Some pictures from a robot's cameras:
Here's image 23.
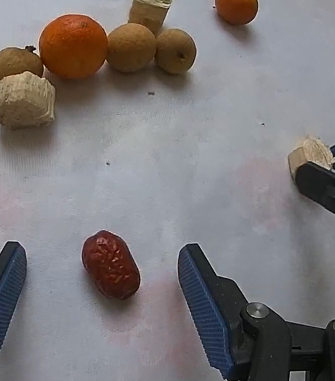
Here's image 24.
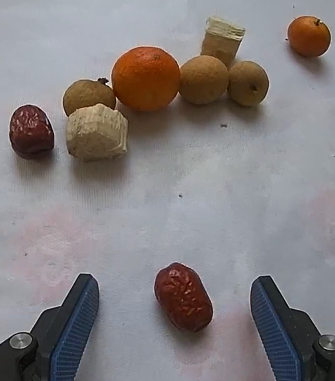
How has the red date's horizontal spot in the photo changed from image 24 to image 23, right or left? Left.
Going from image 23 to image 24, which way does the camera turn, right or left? Left.
